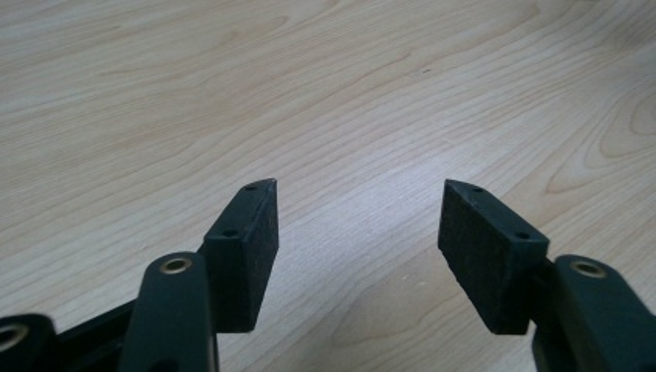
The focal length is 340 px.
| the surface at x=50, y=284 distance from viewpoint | 14.2cm |
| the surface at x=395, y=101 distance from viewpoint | 20.6cm |
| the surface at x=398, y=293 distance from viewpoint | 13.8cm |
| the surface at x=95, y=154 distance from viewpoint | 18.4cm |
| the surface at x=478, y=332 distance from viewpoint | 12.9cm |
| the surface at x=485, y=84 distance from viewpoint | 21.5cm |
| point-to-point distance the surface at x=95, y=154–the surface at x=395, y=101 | 17.5cm |
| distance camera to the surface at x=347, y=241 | 15.3cm |
